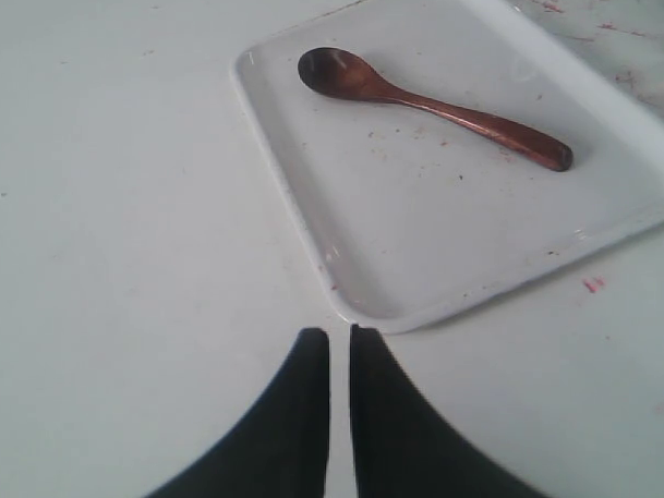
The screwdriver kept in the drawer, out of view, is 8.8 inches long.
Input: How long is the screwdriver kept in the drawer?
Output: The screwdriver is 8.8 inches long.
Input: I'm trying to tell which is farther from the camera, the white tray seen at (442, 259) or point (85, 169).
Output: point (85, 169)
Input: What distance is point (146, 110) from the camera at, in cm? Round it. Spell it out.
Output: forty-seven centimetres
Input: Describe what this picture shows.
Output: A dark brown wooden spoon lies in a white tray on a pale surface with some reddish marks, with two dark gripper fingers at the bottom edge.
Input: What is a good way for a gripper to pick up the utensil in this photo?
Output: Close the jaws across the middle of its handle and lift it gently.
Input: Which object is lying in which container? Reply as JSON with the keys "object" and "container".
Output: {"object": "wooden spoon", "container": "white tray"}
